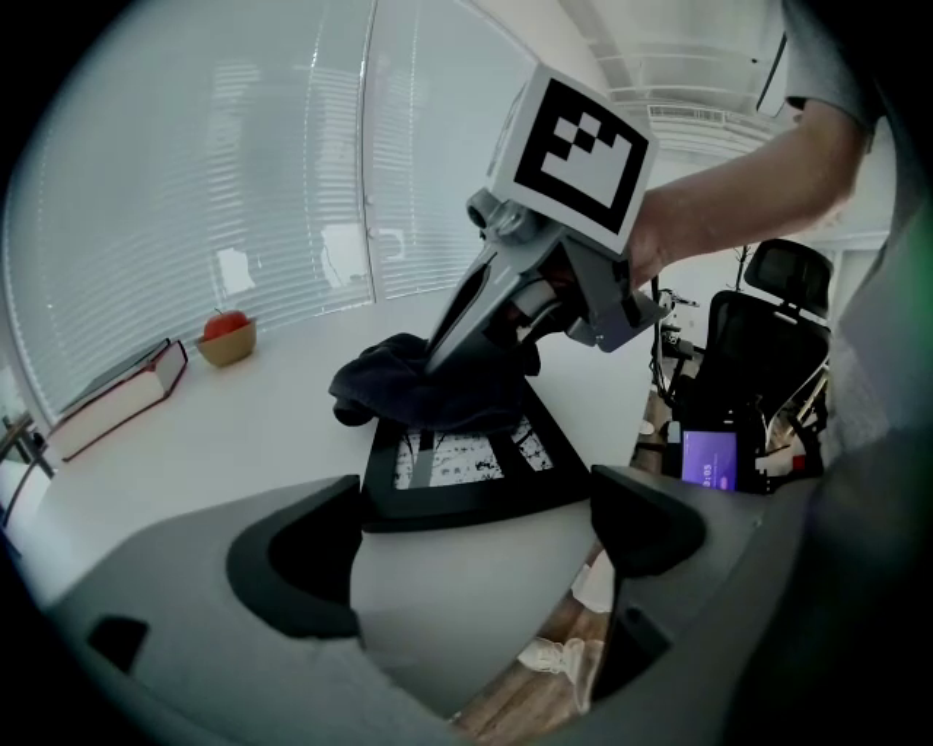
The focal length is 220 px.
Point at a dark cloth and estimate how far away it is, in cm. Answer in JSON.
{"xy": [384, 385], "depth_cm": 14.0}
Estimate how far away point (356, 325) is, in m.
0.387
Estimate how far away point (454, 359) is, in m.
0.140
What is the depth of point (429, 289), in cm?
73.5
